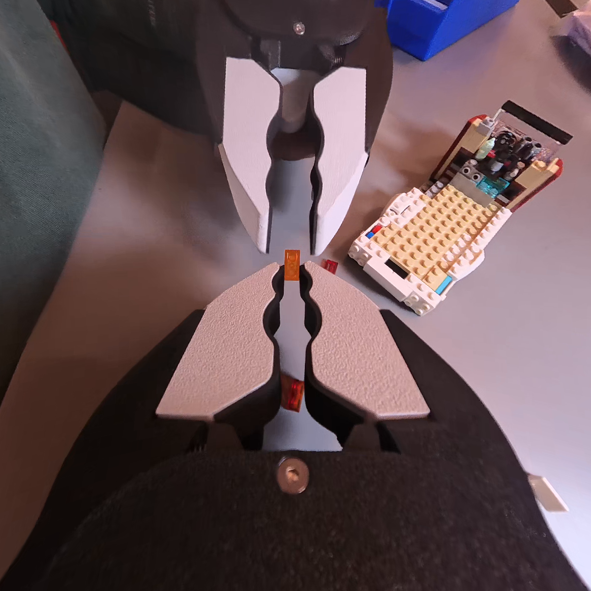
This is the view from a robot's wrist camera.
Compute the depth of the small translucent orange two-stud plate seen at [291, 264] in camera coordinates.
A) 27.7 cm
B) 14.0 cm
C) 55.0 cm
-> B) 14.0 cm
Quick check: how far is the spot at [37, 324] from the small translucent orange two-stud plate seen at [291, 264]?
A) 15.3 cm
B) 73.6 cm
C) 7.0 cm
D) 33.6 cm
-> A) 15.3 cm
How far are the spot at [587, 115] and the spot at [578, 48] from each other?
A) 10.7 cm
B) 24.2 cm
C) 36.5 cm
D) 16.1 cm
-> D) 16.1 cm
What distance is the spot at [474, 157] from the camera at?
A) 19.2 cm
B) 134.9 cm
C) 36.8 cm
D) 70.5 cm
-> A) 19.2 cm
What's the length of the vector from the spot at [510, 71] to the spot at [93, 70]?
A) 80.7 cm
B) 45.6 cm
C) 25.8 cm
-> B) 45.6 cm
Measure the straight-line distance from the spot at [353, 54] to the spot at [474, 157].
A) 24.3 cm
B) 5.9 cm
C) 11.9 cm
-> C) 11.9 cm
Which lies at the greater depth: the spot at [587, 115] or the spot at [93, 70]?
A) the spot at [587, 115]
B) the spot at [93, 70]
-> A) the spot at [587, 115]
